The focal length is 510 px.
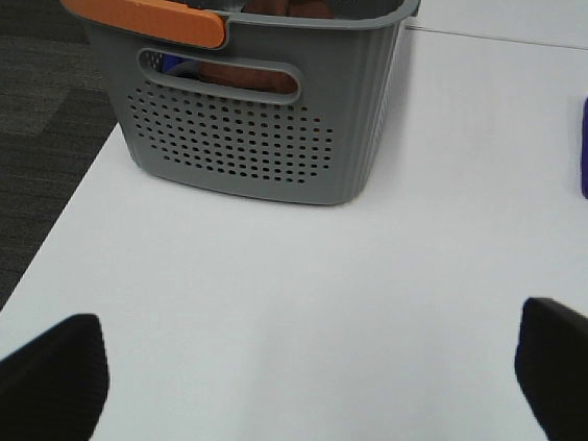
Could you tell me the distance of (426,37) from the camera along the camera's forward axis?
64.0 centimetres

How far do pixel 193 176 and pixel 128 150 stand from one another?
0.070m

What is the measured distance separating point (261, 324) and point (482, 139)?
0.299 m

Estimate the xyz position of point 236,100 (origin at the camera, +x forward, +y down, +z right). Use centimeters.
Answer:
(37.7, -8.8, -4.2)

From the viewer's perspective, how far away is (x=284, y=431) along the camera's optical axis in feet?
1.130

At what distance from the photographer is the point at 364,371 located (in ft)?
1.213

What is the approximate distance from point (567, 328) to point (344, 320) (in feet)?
0.986

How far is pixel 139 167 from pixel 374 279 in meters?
0.242

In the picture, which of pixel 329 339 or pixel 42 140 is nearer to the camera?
pixel 329 339

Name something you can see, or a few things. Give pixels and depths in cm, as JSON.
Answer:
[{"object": "orange handle", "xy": [141, 9], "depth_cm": 32.7}]

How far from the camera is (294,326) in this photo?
0.392 m

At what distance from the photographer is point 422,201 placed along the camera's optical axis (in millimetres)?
469

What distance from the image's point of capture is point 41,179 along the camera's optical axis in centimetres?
148.9

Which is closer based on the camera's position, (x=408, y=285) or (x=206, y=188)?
(x=408, y=285)

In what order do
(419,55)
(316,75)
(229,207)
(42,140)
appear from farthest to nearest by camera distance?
(42,140)
(419,55)
(229,207)
(316,75)

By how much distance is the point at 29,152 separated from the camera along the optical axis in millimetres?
1559

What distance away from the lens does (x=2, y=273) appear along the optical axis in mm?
1293

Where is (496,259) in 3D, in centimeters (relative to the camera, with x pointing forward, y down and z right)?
(42.7, 3.2, 16.9)
